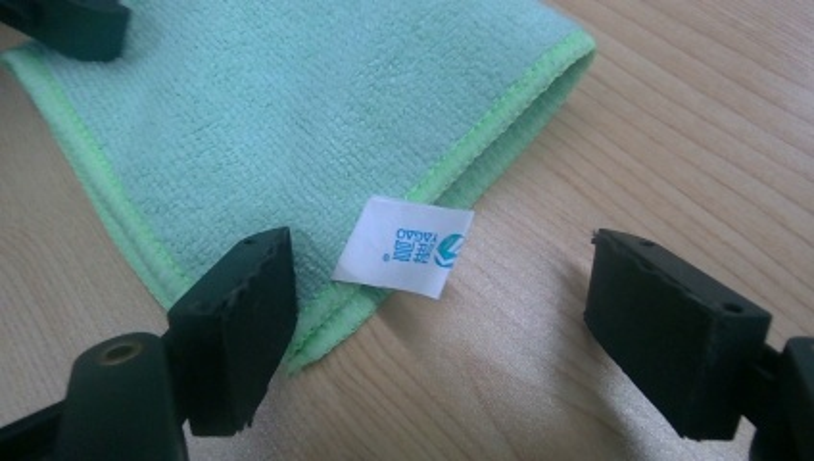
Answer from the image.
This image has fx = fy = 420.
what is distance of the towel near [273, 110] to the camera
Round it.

About 4 in

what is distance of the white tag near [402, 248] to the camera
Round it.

About 4 in

